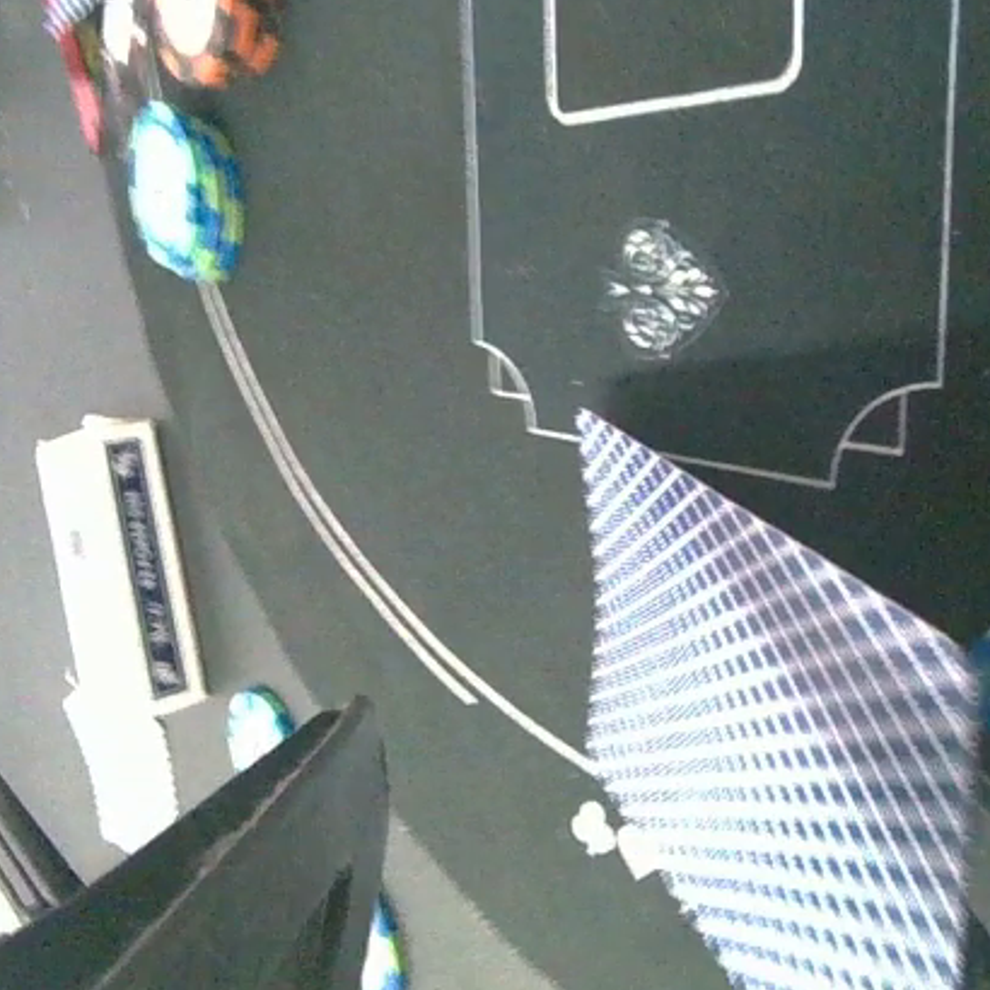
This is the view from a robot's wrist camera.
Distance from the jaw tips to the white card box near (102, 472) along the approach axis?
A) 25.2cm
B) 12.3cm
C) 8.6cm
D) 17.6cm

D

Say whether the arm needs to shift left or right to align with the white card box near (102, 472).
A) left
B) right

A

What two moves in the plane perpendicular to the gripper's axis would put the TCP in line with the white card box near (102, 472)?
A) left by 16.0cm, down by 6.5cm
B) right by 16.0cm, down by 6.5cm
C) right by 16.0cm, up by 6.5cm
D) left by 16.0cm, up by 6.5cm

A

